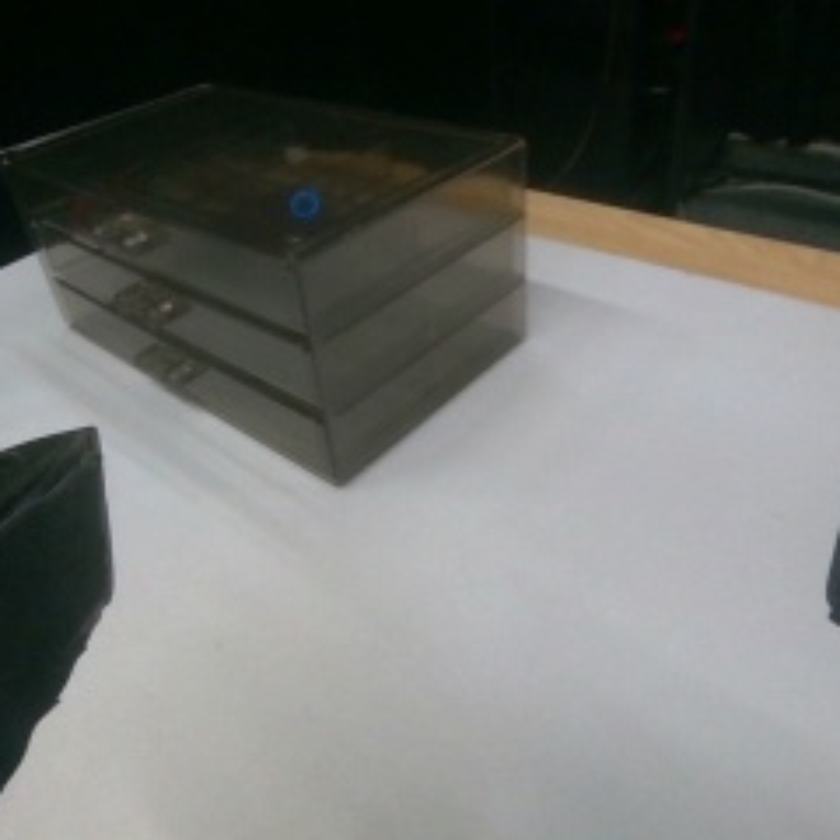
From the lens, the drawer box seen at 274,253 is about 25.8 cm away.
